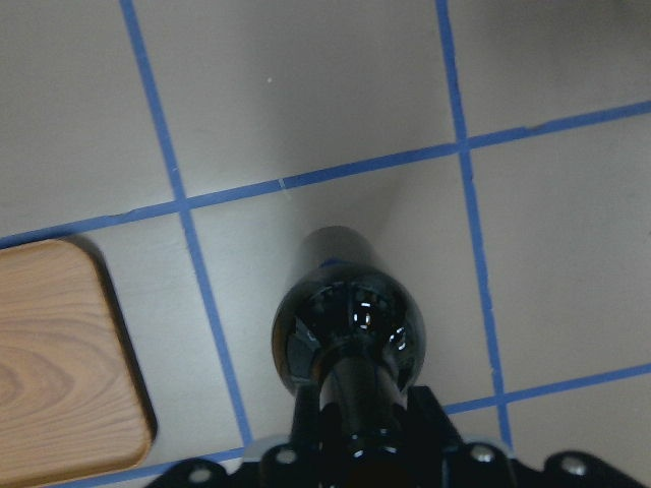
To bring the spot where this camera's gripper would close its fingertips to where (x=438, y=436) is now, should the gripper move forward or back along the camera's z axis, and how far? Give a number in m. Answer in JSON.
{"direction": "back", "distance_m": 0.036}

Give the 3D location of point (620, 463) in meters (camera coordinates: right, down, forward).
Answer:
(0.287, 0.213, 0.459)

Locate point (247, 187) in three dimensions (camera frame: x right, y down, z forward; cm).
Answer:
(-6.8, -4.9, 39.7)

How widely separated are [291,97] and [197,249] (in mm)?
151

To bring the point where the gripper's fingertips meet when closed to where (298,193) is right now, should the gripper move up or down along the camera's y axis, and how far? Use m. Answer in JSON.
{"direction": "up", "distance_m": 0.102}

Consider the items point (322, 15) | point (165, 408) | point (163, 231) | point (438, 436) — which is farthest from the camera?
point (165, 408)

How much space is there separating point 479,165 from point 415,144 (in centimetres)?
5.7

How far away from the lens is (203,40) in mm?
374

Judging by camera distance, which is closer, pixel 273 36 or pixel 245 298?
pixel 273 36

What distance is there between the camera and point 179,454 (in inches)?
17.47

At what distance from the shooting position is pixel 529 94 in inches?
15.26

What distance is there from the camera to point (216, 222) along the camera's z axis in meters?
0.40

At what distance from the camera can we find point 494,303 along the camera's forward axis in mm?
422

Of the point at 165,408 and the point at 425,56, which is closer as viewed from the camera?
the point at 425,56

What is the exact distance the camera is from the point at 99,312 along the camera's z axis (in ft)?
1.35

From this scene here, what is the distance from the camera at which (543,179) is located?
402 mm

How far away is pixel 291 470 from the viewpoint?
10.8 centimetres

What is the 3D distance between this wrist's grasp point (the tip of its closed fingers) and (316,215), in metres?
0.26

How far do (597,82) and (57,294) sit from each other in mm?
489

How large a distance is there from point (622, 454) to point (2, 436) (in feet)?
1.93

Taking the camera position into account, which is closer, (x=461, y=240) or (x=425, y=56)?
(x=425, y=56)

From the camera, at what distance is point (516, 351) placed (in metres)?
0.43

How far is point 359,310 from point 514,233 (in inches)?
10.08

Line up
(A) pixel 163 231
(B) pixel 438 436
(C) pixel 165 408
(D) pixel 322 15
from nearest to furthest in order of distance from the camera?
(B) pixel 438 436 → (D) pixel 322 15 → (A) pixel 163 231 → (C) pixel 165 408

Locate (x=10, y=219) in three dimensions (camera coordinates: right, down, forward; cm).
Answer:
(-26.8, -2.3, 39.7)

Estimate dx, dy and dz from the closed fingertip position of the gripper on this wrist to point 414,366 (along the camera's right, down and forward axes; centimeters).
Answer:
(2.6, -0.3, 5.2)

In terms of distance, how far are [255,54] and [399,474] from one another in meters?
0.34
